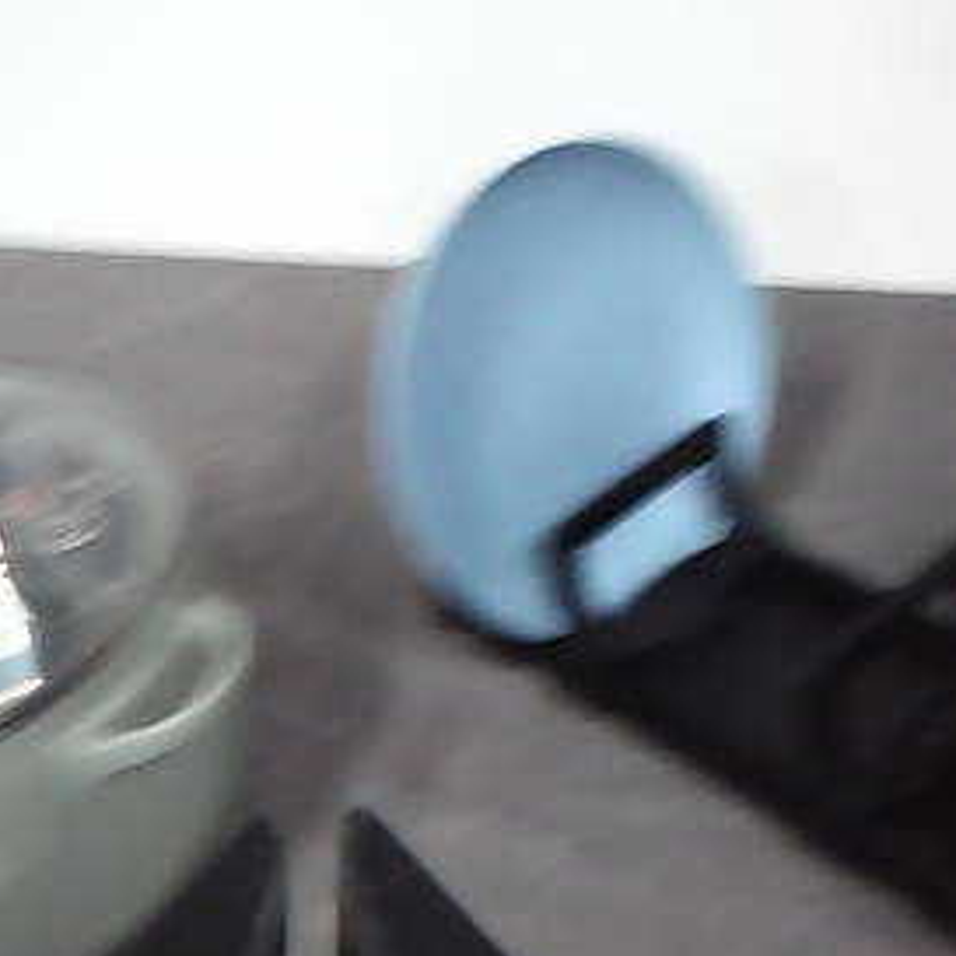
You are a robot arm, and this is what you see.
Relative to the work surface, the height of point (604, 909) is 0.000 meters.
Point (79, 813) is 0.093 meters above the work surface.
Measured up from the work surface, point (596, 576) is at 0.036 meters.
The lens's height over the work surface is 0.466 meters.
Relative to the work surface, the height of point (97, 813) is 0.089 meters.
